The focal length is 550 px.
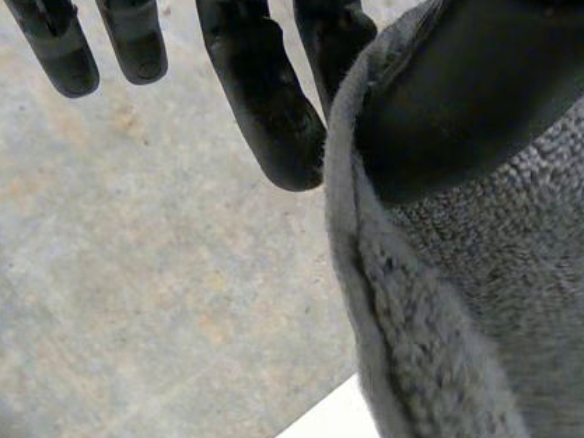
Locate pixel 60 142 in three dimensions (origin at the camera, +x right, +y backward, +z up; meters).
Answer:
(-0.265, -0.639, 0.088)

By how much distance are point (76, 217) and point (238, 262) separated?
19.3 cm

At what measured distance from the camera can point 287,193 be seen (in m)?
0.678

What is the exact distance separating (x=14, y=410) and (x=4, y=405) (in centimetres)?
1.2

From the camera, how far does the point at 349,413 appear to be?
59.0 centimetres

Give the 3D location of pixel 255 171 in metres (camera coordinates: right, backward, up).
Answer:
(-0.044, -0.673, 0.057)

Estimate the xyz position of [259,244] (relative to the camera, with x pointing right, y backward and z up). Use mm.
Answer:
(-39, -669, -31)

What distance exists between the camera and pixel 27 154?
632 millimetres

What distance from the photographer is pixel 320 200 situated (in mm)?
687

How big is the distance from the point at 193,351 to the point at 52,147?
28.7 centimetres

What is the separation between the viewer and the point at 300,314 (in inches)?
26.48

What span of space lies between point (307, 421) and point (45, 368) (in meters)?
0.306

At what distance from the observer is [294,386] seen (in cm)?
66.6

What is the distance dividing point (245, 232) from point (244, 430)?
23.8cm

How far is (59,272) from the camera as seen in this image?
0.630 metres

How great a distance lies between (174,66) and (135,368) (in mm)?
360

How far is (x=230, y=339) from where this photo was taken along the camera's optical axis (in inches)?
25.86

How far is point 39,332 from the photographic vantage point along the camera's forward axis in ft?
2.045
